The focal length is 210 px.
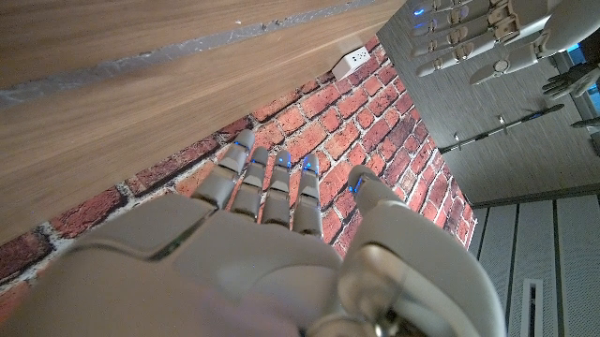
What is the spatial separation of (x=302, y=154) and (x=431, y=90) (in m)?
1.575

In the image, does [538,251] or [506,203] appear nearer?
[538,251]

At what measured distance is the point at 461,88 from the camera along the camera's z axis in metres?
1.532

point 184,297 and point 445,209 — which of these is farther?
point 445,209

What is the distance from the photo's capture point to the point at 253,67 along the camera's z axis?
0.328 meters

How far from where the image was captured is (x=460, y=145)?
1.713 m

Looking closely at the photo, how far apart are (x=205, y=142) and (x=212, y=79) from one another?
0.193 m

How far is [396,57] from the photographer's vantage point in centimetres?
163.3

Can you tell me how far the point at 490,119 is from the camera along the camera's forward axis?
5.057 feet

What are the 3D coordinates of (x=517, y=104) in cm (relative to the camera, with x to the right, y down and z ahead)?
(146.5, -45.3, 142.8)

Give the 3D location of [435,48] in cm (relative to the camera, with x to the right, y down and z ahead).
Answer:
(18.6, -16.7, 29.4)

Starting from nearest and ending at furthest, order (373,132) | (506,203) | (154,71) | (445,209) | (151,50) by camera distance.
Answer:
1. (151,50)
2. (154,71)
3. (373,132)
4. (445,209)
5. (506,203)

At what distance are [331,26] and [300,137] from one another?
24.9 cm

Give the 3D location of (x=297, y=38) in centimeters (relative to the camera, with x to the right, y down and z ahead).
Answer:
(-1.0, -21.1, 34.6)

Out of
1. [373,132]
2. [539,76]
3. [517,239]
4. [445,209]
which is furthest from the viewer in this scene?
[517,239]

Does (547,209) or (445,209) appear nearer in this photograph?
(445,209)

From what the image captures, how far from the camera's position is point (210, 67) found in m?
0.255

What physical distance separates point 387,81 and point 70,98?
3.041ft

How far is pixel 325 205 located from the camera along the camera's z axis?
21.67 inches

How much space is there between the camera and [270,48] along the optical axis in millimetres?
310

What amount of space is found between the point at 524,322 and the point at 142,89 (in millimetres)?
1836

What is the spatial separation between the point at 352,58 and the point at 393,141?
31.0 cm

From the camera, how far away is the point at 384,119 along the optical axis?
0.784 m
